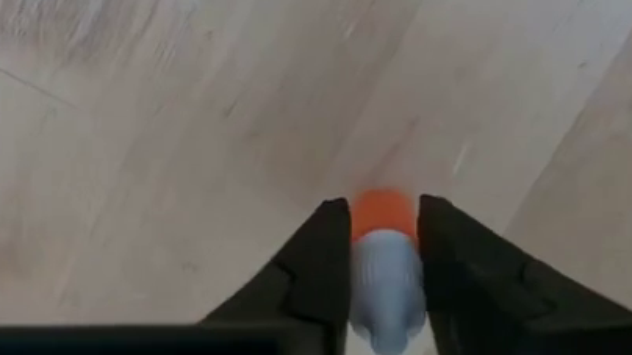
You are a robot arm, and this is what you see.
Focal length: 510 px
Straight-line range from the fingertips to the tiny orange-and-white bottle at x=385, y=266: 19 mm.
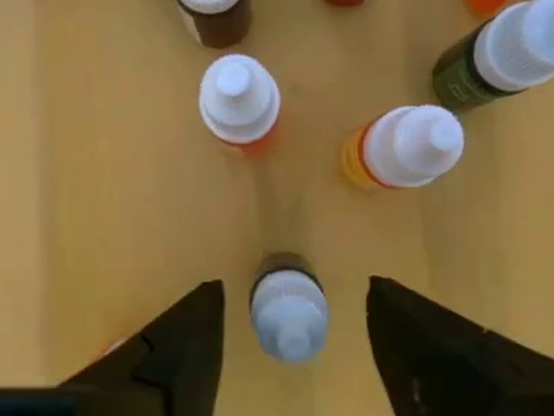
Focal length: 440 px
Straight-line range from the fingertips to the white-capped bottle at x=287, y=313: 29 mm.
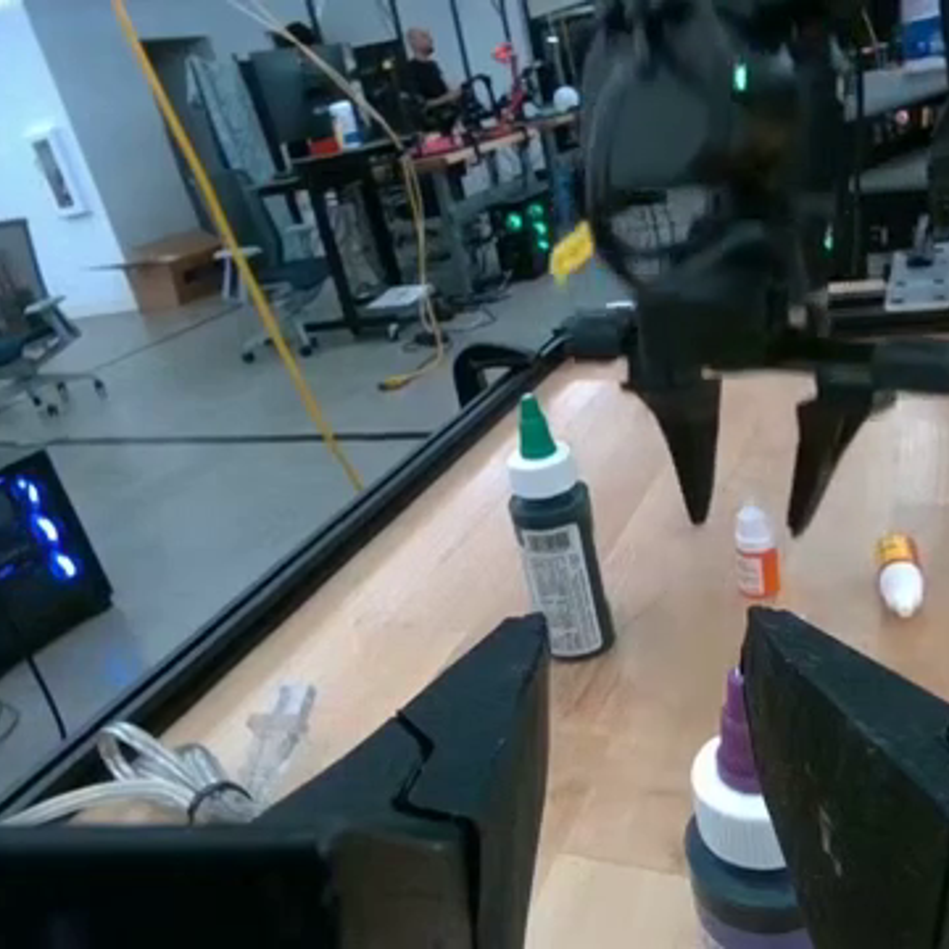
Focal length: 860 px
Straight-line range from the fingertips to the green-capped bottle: 250 mm.
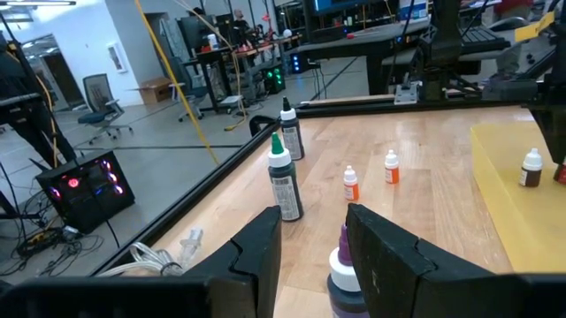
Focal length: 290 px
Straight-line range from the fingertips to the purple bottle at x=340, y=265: 124 mm.
